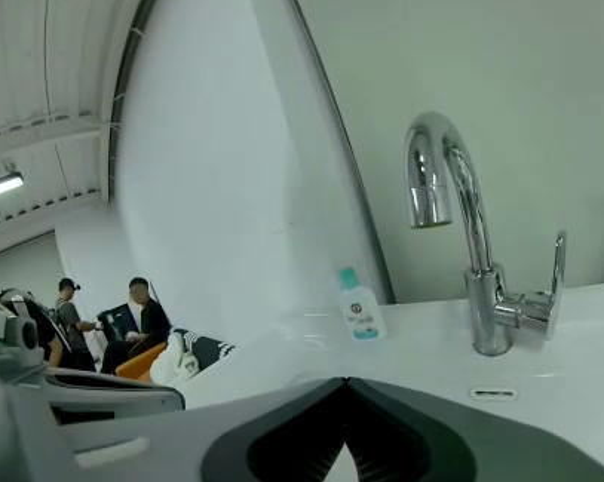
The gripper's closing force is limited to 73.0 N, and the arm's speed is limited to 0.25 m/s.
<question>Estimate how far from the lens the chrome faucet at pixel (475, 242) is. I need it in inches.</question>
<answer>The range from the camera to the chrome faucet at pixel (475, 242) is 7.3 inches.</answer>
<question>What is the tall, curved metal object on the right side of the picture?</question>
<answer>A faucet</answer>
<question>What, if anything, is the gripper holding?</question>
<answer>The gripper does not appear to be holding anything.</answer>
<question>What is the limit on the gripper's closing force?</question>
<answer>The gripper's closing force is limited to 73.0 N.</answer>
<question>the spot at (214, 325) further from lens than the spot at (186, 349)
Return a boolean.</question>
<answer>false</answer>
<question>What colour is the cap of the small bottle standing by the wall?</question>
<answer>The cap of the bottle is turquoise.</answer>
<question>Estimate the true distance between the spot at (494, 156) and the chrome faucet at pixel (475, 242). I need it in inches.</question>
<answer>In the real scene, the spot at (494, 156) and the chrome faucet at pixel (475, 242) are separated by 10.5 inches, point to point.</answer>
